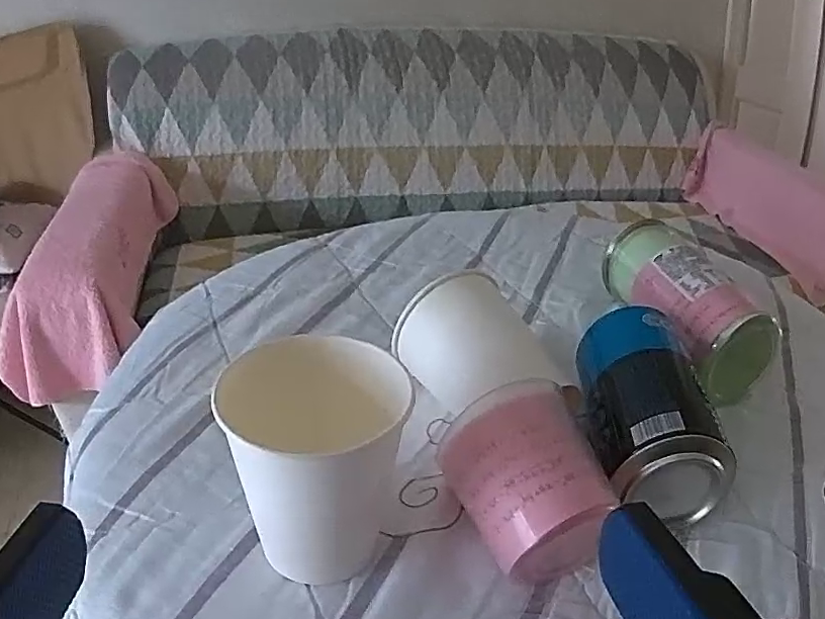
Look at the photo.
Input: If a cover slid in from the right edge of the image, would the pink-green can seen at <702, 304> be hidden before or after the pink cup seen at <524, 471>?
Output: before
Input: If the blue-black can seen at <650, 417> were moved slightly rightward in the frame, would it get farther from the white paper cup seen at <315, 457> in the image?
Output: yes
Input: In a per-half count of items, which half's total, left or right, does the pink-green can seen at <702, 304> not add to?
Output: left
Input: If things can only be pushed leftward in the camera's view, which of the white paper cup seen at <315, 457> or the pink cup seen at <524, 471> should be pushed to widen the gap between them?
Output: the white paper cup
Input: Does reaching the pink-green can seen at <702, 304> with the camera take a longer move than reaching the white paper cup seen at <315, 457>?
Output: yes
